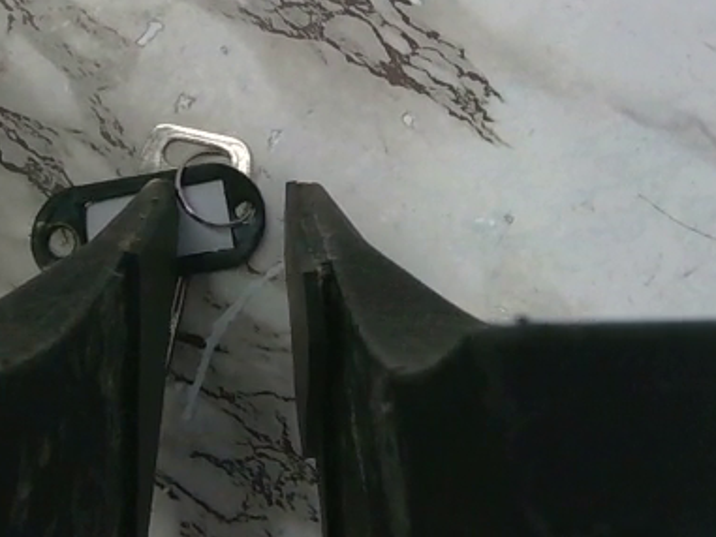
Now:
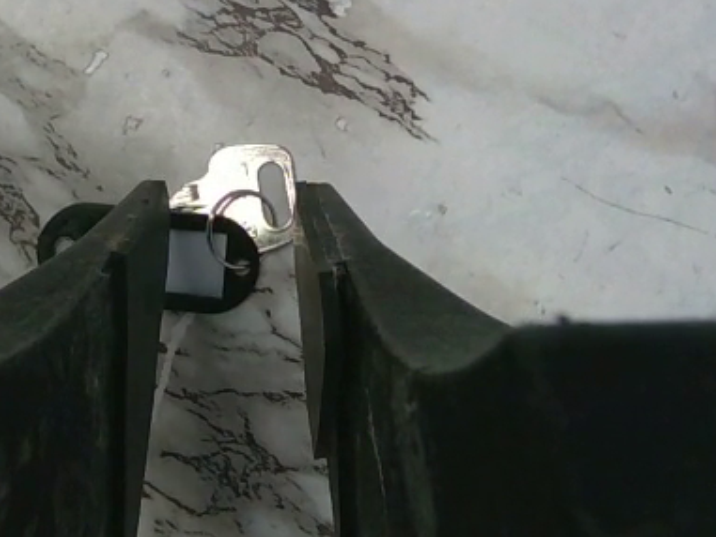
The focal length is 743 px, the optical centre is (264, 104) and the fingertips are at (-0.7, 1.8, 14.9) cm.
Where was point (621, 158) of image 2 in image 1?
[703, 180]
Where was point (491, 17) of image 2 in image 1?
[576, 17]
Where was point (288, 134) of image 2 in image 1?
[350, 125]
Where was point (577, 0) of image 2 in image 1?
[670, 6]
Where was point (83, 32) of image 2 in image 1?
[138, 0]
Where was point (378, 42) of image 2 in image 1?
[453, 34]
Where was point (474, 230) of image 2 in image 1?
[541, 243]
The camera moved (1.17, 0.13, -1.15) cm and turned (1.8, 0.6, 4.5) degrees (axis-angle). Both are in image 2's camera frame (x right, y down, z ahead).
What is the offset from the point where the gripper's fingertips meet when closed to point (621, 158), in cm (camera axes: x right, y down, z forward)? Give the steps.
Same point in image 1: (703, 180)
Lens distortion: small
Without the rotation = (703, 180) rotated by (-1.8, -0.6, -4.5) degrees = (699, 169)
Shift in x = 699 - 621 = 78 px
Pixels from centre = 699 - 264 = 435 px
Depth = (focal length * move right - pixels from centre * move ahead) / shift = (743 * 1.17 - 435 * (-1.15)) / 78 = (869.31 - (-500.25)) / 78 = 1369.56 / 78 = 17.6 cm
Right of the camera = (x - centre x) * depth / focal length = (621 - 264) * 17.6 / 743 = 8.5 cm
Down from the camera = (y - centre y) * depth / focal length = (158 - 104) * 17.6 / 743 = 1.3 cm
From the fingertips = (right, down, depth) - fingertips = (8.5, 1.3, 17.6) - (-0.7, 1.8, 14.9) = (9.2, -0.5, 2.7) cm
Would the fingertips close on that exact spot? no
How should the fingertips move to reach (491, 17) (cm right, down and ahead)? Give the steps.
Same point in image 1: (576, 17)
Lens distortion: small
Without the rotation = (576, 17) rotated by (-1.8, -0.6, -4.5) degrees = (559, 17)
Shift in x = 559 - 491 = 68 px
Pixels from centre = 559 - 264 = 295 px
Depth = (focal length * move right - pixels from centre * move ahead) / shift = (743 * 1.17 - 295 * (-1.15)) / 68 = (869.31 - (-339.25)) / 68 = 1208.56 / 68 = 17.8 cm
Right of the camera = (x - centre x) * depth / focal length = (491 - 264) * 17.8 / 743 = 5.4 cm
Down from the camera = (y - centre y) * depth / focal length = (17 - 104) * 17.8 / 743 = -2.1 cm
From the fingertips = (right, down, depth) - fingertips = (5.4, -2.1, 17.8) - (-0.7, 1.8, 14.9) = (6.1, -3.9, 2.9) cm
Would the fingertips close on that exact spot? no
